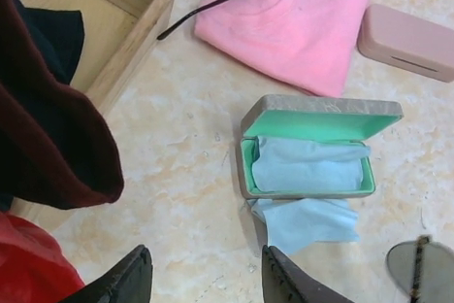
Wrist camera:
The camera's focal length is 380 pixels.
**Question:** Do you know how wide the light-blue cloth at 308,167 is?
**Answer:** Probably around 5.5 cm.

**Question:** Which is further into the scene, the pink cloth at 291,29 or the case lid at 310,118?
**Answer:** Looks like the pink cloth.

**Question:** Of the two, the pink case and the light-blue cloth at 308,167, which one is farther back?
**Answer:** the pink case

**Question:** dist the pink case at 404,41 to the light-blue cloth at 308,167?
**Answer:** ~23.9 cm

